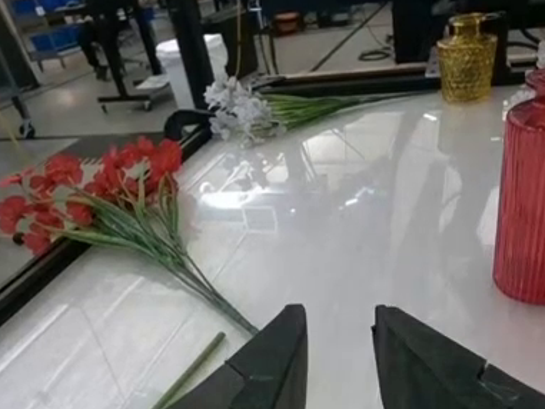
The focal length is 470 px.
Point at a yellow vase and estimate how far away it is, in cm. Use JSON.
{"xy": [469, 47], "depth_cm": 58.3}
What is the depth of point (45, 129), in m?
4.17
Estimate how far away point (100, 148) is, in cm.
352.2
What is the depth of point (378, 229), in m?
0.39
